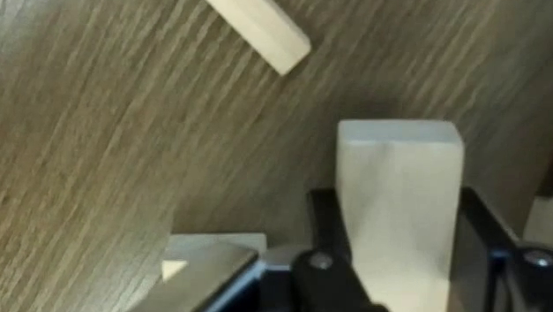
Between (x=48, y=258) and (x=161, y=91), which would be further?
(x=48, y=258)

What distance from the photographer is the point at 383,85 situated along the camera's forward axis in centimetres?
16.8

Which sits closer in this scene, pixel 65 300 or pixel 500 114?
pixel 500 114

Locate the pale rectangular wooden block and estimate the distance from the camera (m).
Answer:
(400, 233), 0.158 m

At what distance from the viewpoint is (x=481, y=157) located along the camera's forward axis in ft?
0.577

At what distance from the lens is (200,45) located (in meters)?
0.166

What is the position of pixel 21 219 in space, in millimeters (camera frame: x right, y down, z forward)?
(-73, 18, 187)

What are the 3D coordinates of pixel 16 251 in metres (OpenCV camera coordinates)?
(-0.076, 0.028, 0.191)

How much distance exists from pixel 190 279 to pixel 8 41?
8.8 centimetres

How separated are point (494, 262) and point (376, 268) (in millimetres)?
35

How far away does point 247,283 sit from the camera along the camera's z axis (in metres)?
0.119

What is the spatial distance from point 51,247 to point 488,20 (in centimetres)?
13.6

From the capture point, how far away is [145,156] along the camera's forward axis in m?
0.178

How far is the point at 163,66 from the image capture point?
0.168m

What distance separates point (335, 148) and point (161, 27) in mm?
55

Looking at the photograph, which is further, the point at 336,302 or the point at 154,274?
the point at 154,274

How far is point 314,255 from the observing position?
0.128 m

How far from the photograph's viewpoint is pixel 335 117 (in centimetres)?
17.2
